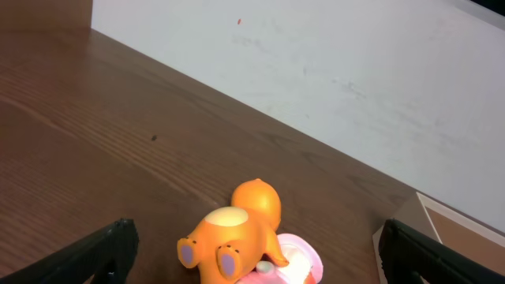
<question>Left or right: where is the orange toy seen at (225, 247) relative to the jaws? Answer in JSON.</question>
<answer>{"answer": "left"}</answer>
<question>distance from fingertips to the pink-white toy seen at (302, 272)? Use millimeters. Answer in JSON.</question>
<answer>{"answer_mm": 172}</answer>
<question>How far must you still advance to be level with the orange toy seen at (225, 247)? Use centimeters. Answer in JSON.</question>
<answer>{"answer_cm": 7.6}</answer>
